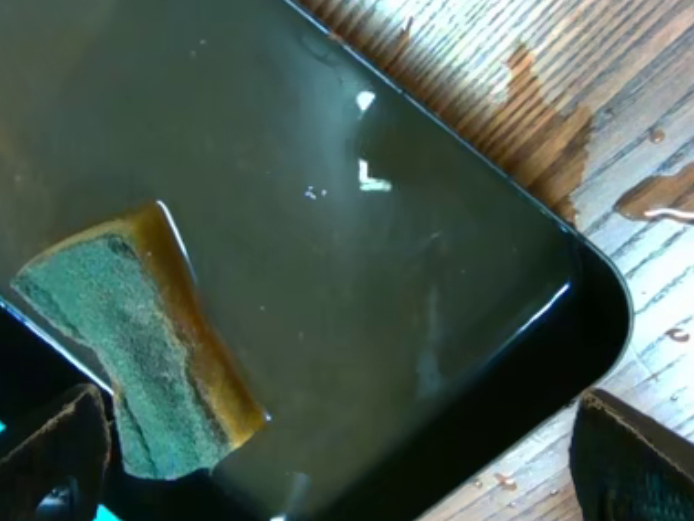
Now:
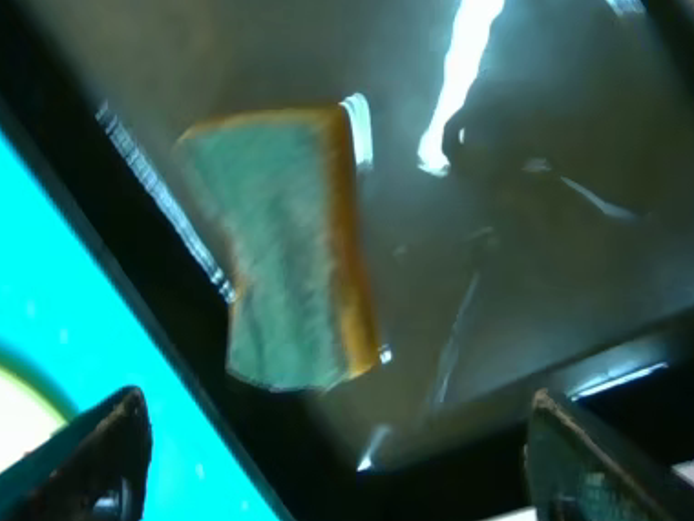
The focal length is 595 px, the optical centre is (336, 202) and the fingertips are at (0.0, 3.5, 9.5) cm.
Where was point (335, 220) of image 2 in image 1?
[172, 309]
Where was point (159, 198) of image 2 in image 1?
[32, 327]
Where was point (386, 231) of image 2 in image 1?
[228, 304]
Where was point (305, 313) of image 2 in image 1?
[172, 402]
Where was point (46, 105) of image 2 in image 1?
out of view
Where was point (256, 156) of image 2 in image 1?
[82, 272]
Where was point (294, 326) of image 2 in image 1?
[166, 416]
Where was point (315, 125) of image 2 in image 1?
[122, 233]
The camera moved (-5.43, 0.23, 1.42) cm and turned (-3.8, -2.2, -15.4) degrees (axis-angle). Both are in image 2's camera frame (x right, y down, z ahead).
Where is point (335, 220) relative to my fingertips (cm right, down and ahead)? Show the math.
Same point in image 1: (172, 309)
Lens distortion: small
Without the rotation = (172, 309) rotated by (3.8, 2.2, 15.4) degrees = (180, 225)
Shift in x = 180 − 335 = -155 px
Pixels from centre = 180 − 336 = -156 px
Depth = (focal length × move right − pixels from centre × move ahead) / shift = (595 × (-5.43) − (-156) × 1.42) / (-155) = (-3230.85 − (-221.52)) / (-155) = -3009.33 / (-155) = 19.4 cm
Right of the camera = (x − centre x) × depth / focal length = (335 − 336) × 19.4 / 595 = 0.0 cm
Down from the camera = (y − centre y) × depth / focal length = (220 − 202) × 19.4 / 595 = 0.6 cm
From the fingertips = (right, down, depth) − fingertips = (0.0, 0.6, 19.4) − (0.0, 3.5, 9.5) = (0.0, -2.9, 9.9) cm
Between the fingers? no
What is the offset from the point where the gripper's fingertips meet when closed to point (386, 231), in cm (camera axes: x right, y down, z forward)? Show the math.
Same point in image 1: (228, 304)
Lens distortion: small
Without the rotation = (228, 304) rotated by (3.8, 2.2, 15.4) degrees = (234, 235)
Shift in x = 234 − 386 = -152 px
Pixels from centre = 234 − 336 = -102 px
Depth = (focal length × move right − pixels from centre × move ahead) / shift = (595 × (-5.43) − (-102) × 1.42) / (-152) = (-3230.85 − (-144.84)) / (-152) = -3086.01 / (-152) = 20.3 cm
Right of the camera = (x − centre x) × depth / focal length = (386 − 336) × 20.3 / 595 = 1.7 cm
Down from the camera = (y − centre y) × depth / focal length = (231 − 202) × 20.3 / 595 = 1.0 cm
From the fingertips = (right, down, depth) − fingertips = (1.7, 1.0, 20.3) − (0.0, 3.5, 9.5) = (1.7, -2.5, 10.8) cm
Between the fingers? no
